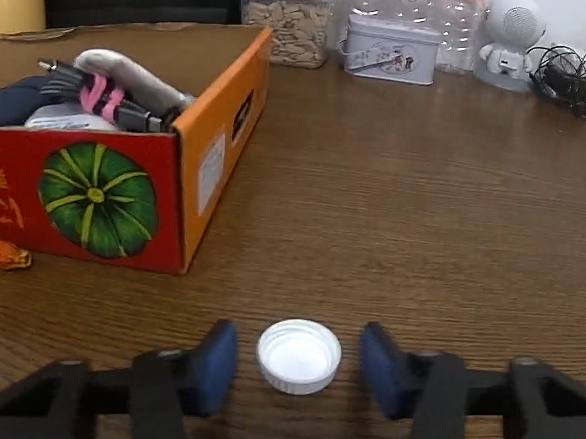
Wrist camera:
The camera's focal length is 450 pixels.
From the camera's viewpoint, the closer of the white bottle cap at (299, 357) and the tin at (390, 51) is the white bottle cap.
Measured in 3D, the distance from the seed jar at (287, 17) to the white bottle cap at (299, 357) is 0.419 meters.
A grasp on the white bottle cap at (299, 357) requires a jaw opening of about 0.029 meters.
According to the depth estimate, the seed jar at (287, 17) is 0.465 meters from the camera.
